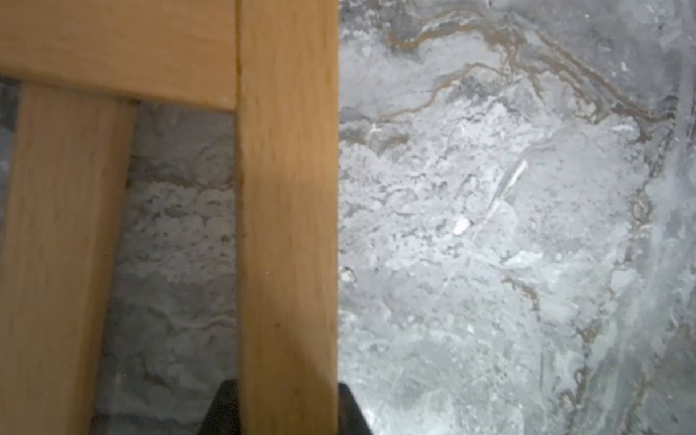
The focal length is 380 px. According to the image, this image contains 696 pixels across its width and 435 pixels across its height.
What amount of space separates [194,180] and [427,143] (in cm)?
6.9

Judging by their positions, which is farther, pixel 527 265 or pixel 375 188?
pixel 527 265

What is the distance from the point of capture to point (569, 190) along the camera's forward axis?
0.463 feet

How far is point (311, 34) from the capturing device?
73 mm

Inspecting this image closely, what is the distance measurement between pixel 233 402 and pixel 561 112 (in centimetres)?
13.0

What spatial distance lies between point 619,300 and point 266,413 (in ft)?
0.447

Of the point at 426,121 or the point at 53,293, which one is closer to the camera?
the point at 53,293

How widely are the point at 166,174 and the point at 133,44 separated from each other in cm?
3.2

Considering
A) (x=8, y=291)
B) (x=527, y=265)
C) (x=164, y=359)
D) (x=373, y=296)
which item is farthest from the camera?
(x=527, y=265)

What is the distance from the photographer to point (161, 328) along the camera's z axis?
0.093 meters

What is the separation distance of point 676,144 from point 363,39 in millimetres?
127

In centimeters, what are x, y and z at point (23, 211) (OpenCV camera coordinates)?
(-6.7, -0.1, 7.0)

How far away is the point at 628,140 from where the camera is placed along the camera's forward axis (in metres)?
0.150

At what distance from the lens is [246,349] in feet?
0.233

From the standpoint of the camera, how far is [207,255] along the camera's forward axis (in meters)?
0.096

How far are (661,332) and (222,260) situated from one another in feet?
0.530

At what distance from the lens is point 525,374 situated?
0.458 ft

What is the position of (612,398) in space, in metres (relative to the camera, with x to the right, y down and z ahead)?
(0.091, 0.059, 0.155)

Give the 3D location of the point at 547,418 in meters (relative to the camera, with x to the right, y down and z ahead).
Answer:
(0.065, 0.062, 0.145)

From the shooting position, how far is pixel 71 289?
0.242 ft

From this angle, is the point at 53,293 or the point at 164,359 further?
the point at 164,359

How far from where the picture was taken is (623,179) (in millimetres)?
150

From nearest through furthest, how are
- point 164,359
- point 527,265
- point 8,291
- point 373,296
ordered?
point 8,291 < point 164,359 < point 373,296 < point 527,265
